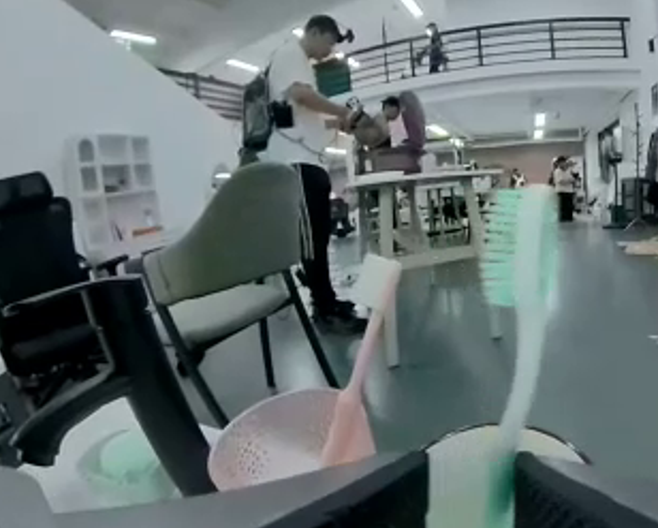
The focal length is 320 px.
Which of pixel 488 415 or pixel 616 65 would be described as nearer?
pixel 488 415

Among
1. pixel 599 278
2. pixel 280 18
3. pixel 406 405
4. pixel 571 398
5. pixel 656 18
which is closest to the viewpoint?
pixel 571 398

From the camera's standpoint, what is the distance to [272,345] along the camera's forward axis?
6.349 feet

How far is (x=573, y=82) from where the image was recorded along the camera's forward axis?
4008mm

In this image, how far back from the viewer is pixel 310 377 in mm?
1450

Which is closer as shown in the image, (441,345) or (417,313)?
(441,345)

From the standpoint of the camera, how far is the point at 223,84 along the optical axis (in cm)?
711.6

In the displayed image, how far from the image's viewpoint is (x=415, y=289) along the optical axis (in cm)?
237.0

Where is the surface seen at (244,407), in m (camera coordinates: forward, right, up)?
(1.339, -0.372, -0.565)

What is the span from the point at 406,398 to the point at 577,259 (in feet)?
7.503

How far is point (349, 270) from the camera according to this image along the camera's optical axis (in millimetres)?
3572

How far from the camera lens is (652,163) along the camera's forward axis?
272.6 centimetres

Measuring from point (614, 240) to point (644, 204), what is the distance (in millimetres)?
1723

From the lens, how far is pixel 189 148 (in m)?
4.844

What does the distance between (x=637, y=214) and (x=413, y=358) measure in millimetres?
4576

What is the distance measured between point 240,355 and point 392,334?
98.3 centimetres

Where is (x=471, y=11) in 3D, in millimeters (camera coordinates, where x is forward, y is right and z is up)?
(4865, 2110, 4741)

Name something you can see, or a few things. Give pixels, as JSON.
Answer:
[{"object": "green toothbrush", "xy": [526, 364]}]
